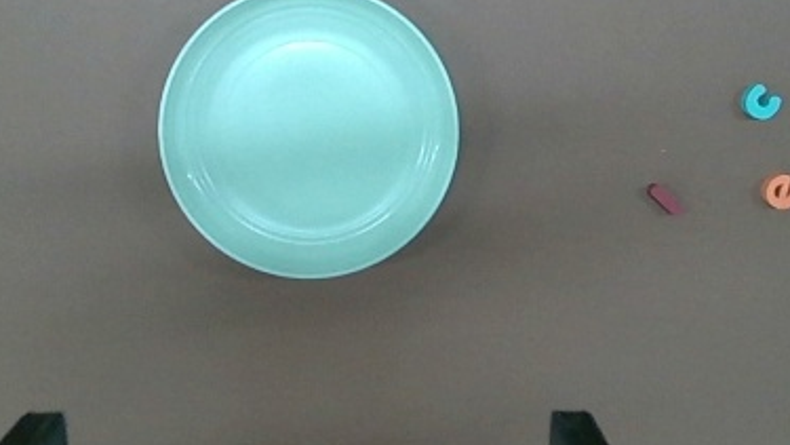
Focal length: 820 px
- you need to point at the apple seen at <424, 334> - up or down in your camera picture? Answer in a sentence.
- There isn't an apple in this view.
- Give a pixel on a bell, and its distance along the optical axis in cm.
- I'd need a view that shows the bell, and this one doesn't.
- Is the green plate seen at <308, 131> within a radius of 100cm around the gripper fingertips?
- yes
